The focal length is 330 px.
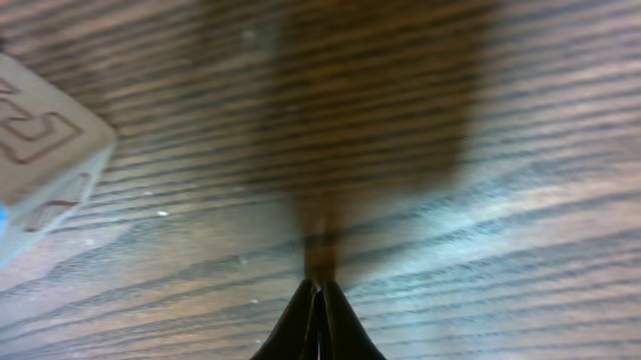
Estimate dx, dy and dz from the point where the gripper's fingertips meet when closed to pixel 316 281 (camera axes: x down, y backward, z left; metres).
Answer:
(-0.004, -0.003, 0.000)

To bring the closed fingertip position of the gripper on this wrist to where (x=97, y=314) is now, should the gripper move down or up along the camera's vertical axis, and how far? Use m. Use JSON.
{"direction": "down", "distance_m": 0.018}

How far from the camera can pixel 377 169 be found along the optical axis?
75 mm

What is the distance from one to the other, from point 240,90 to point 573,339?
11.7cm

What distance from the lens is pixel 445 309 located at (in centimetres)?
9.6

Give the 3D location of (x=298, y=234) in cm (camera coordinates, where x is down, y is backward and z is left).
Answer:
(1.5, -8.9, 0.5)

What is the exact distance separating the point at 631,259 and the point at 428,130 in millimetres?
61

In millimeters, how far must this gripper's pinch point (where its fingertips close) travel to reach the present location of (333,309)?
23

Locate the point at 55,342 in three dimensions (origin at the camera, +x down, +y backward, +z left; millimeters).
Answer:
(73, -143, 116)

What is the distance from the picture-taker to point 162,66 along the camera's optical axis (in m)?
0.069

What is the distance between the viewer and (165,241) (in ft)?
0.322

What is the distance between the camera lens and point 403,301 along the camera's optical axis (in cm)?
9.7

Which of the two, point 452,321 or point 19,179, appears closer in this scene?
point 19,179

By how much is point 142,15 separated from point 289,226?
0.191ft

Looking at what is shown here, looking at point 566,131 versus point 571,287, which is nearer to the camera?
point 566,131

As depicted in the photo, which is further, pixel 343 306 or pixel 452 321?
pixel 452 321

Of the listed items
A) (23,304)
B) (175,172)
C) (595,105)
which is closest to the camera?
(595,105)

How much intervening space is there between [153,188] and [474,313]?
99 mm

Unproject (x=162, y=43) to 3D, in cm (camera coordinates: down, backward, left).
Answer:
(-2.8, -6.6, 3.2)

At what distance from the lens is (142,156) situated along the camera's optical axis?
8.2cm

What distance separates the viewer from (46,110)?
2.81 inches

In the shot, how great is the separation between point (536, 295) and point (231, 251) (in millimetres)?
86

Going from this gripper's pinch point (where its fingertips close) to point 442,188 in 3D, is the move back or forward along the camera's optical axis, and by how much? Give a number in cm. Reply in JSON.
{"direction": "back", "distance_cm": 2.0}

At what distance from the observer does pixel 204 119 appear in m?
0.074

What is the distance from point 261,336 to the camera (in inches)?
4.63

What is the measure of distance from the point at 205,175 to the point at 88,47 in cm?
3.7

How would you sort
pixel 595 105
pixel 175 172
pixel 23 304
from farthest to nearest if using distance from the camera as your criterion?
pixel 23 304 → pixel 175 172 → pixel 595 105
